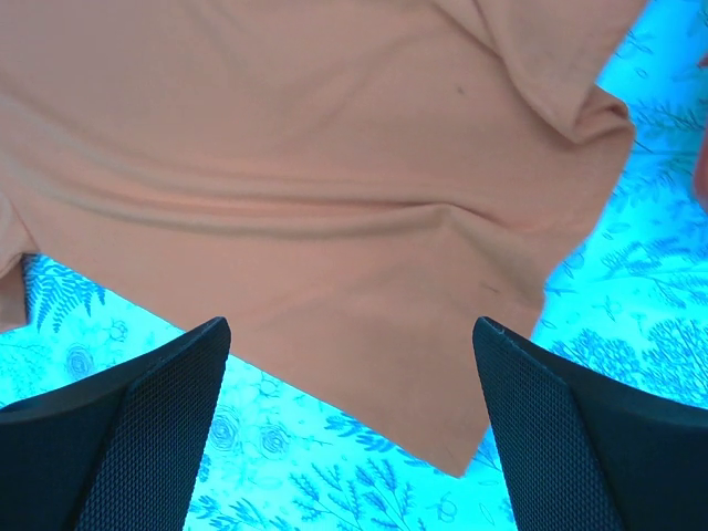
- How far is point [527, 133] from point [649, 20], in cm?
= 7.1
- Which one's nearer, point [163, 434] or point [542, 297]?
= point [163, 434]
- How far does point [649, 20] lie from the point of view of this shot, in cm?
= 20.3
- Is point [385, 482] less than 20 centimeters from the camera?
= Nope.
